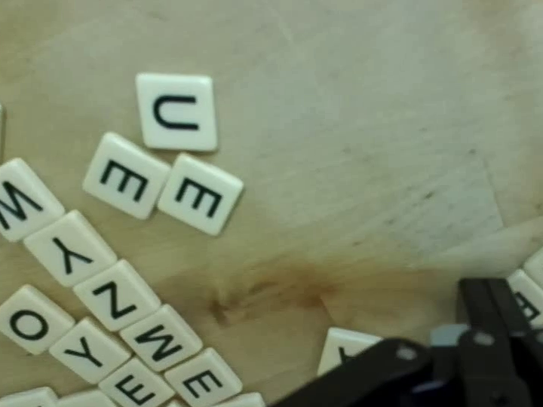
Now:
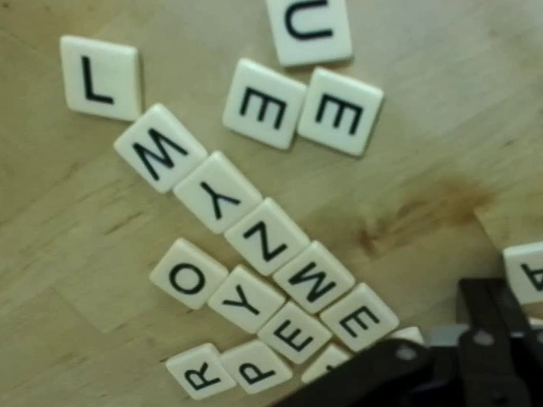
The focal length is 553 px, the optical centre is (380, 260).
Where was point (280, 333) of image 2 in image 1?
[121, 386]
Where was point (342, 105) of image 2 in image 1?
[202, 190]
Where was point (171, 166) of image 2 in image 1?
[23, 218]
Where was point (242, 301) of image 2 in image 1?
[85, 353]
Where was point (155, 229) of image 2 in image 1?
[1, 273]
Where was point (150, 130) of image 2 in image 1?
[5, 182]
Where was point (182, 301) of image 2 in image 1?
[22, 345]
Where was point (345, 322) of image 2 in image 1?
[188, 383]
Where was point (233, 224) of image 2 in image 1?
[83, 280]
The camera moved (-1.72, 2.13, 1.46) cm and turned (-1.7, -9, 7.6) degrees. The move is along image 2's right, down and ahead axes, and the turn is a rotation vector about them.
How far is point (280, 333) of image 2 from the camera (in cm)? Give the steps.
Same point in image 1: (121, 386)
Lens distortion: small
Corrected for the turn = (121, 386) rotated by (1.7, 9, -7.6) degrees = (238, 388)
Shift in y = 388 − 333 = 55 px
Pixels from centre = 388 − 260 = 128 px
Depth = (focal length × move down − pixels from centre × move ahead) / shift = (553 × 2.13 − 128 × 1.46) / 55 = (1177.89 − 186.88) / 55 = 991.01 / 55 = 18.0 cm
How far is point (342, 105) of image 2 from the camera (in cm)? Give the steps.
Same point in image 1: (202, 190)
Lens distortion: small
Corrected for the turn = (202, 190) rotated by (1.7, 9, -7.6) degrees = (285, 194)
Shift in y = 194 − 105 = 89 px
Pixels from centre = 194 − 260 = -66 px
Depth = (focal length × move down − pixels from centre × move ahead) / shift = (553 × 2.13 − (-66) × 1.46) / 89 = (1177.89 − (-96.36)) / 89 = 1274.25 / 89 = 14.3 cm
